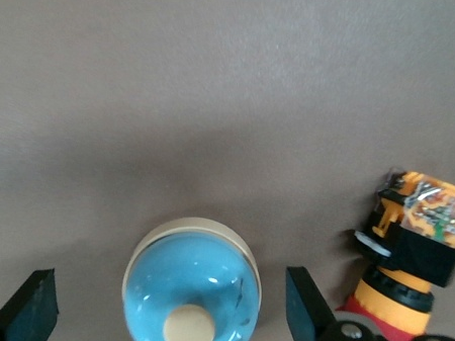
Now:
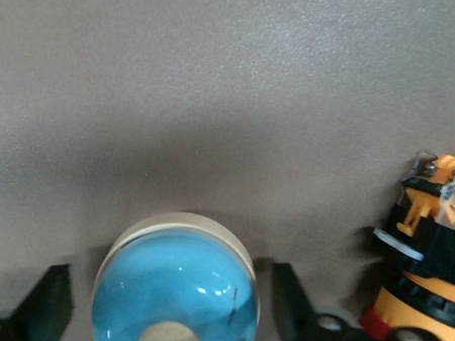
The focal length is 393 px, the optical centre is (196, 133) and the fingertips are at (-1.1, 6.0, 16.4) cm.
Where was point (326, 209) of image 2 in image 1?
[315, 215]
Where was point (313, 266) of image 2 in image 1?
[305, 262]
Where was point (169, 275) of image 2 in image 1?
[187, 269]
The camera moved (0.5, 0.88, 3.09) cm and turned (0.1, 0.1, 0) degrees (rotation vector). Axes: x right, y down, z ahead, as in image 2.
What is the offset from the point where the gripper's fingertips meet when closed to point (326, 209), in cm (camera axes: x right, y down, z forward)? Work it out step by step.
Match in image 1: (315, 215)
Lens distortion: small
Corrected for the turn = (315, 215) rotated by (-0.1, -0.1, 0) degrees = (314, 216)
Shift in x = 314 − 326 = -12 px
Pixels from centre = 314 − 196 = 118 px
Depth = (focal length × move right − pixels from centre × move ahead) / shift = (393 × 0.5 − 118 × 3.09) / (-12) = (196.5 − 364.62) / (-12) = -168.12 / (-12) = 14.0 cm
Right of the camera = (x − centre x) × depth / focal length = (326 − 196) × 14.0 / 393 = 4.6 cm
Down from the camera = (y − centre y) × depth / focal length = (209 − 133) × 14.0 / 393 = 2.7 cm
Offset = (right, down, depth) − fingertips = (4.6, 2.7, 14.0) − (-1.1, 6.0, 16.4) = (5.7, -3.3, -2.4) cm
Would the fingertips close on that exact spot? no
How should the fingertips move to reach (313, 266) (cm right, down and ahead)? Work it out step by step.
Match in image 1: (305, 262)
Lens distortion: small
Corrected for the turn = (305, 262) rotated by (-0.1, -0.1, 0) degrees = (304, 263)
Shift in x = 304 − 313 = -9 px, too small to triangulate
Depth ≈ 15.0 cm
Right of the camera = (x − centre x) × depth / focal length = (313 − 196) × 15.0 / 393 = 4.5 cm
Down from the camera = (y − centre y) × depth / focal length = (266 − 133) × 15.0 / 393 = 5.1 cm
Offset = (right, down, depth) − fingertips = (4.5, 5.1, 15.0) − (-1.1, 6.0, 16.4) = (5.6, -0.9, -1.4) cm
Would the fingertips close on that exact spot? no
